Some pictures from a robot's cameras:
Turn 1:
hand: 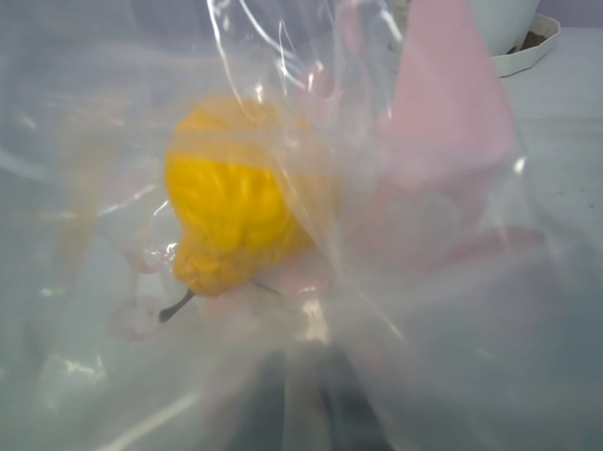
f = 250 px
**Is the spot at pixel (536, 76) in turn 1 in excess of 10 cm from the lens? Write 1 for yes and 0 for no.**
1

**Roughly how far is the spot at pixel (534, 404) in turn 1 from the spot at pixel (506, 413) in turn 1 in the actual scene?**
Approximately 1.1 cm.

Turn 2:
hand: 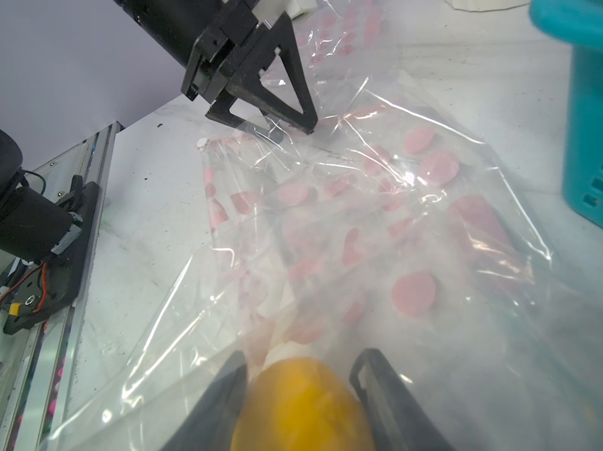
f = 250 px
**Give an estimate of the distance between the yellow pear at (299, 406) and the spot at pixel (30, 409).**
I get 26.3 cm.

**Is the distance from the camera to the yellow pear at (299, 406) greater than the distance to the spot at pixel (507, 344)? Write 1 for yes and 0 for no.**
0

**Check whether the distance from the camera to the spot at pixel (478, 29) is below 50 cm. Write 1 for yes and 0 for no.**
1

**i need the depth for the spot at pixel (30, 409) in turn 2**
The spot at pixel (30, 409) in turn 2 sits about 20.1 cm away.

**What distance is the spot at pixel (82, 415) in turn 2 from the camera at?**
Somewhere near 18.0 cm.

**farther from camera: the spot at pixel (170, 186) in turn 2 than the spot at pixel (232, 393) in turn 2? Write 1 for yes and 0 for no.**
1

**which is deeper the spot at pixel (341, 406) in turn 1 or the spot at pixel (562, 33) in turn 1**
I think the spot at pixel (562, 33) in turn 1.

